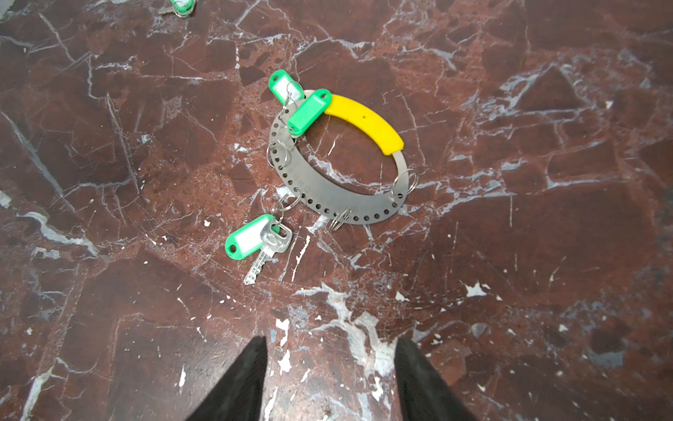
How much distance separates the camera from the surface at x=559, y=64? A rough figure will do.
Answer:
19 cm
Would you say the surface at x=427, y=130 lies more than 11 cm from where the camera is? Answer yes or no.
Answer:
yes
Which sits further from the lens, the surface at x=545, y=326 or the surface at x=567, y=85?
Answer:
the surface at x=567, y=85
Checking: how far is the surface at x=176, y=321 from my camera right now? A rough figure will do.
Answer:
19 cm
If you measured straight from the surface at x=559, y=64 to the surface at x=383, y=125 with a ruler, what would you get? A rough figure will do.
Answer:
15 cm
